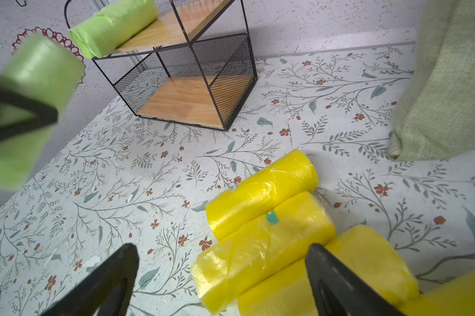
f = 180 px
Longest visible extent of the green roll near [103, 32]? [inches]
6.8 inches.

